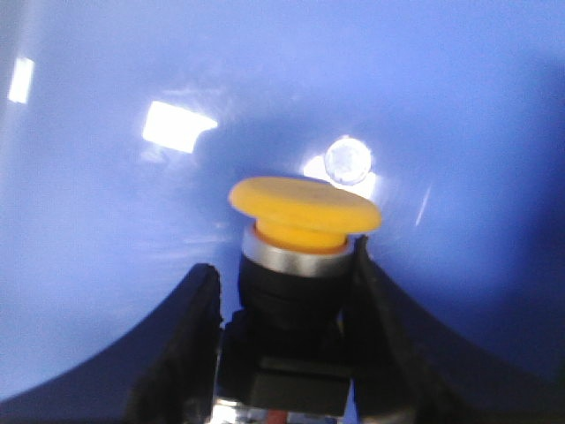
Operator: Is the surface at (11, 270) less than 30 centimetres out from the lens? True or false?
Robot: true
Operator: Give the depth of the surface at (64, 369) relative to the camera. Measure in centimetres. Digits only.
Robot: 14.6
Operator: What's the distance to the surface at (51, 274) from the camera position (centimetres)? Digits only.
Robot: 14.2
Operator: From the surface at (51, 274), how far is the surface at (478, 49) (centimetres)? Digits only.
Robot: 15.3
Operator: Find the depth of the surface at (478, 49). Measure in centimetres. Digits only.
Robot: 13.6
Operator: I want to know how far the surface at (509, 307) is from the surface at (64, 369). Measure in centimetres. Digits only.
Robot: 14.9
